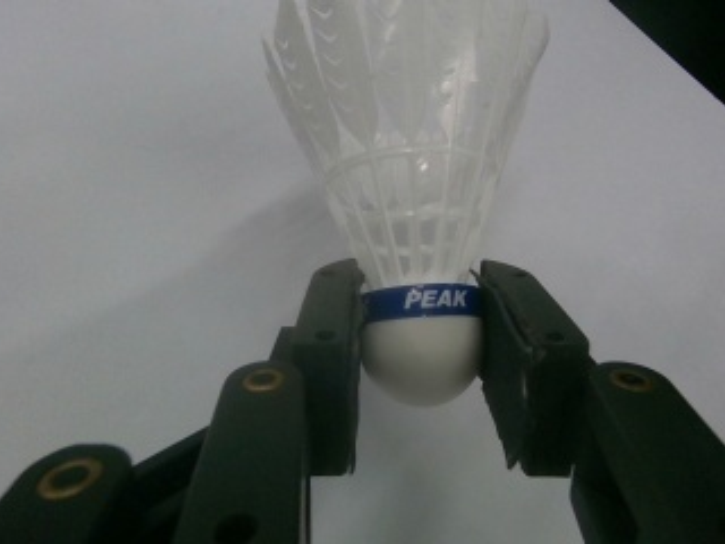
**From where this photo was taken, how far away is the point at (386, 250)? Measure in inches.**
It's about 3.3 inches away.

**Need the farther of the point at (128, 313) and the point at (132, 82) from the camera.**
The point at (132, 82) is farther.

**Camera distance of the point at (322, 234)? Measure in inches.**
The camera is 6.2 inches from the point at (322, 234).

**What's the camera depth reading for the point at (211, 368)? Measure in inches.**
It's 5.0 inches away.

